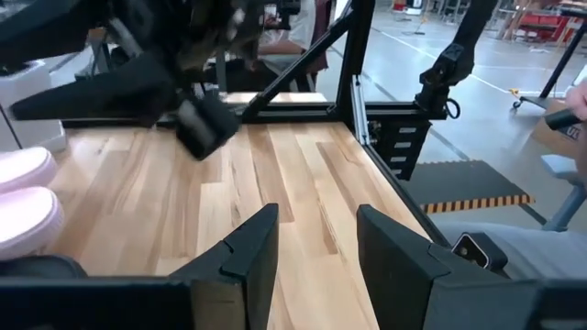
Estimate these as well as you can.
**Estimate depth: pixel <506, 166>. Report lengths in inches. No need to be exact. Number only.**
94

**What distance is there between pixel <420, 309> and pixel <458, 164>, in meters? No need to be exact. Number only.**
2.57

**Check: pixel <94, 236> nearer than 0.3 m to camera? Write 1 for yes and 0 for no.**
0

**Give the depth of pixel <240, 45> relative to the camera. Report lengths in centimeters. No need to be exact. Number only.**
21

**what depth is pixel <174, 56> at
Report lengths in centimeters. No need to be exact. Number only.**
20

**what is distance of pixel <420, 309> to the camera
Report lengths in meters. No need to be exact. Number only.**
0.06

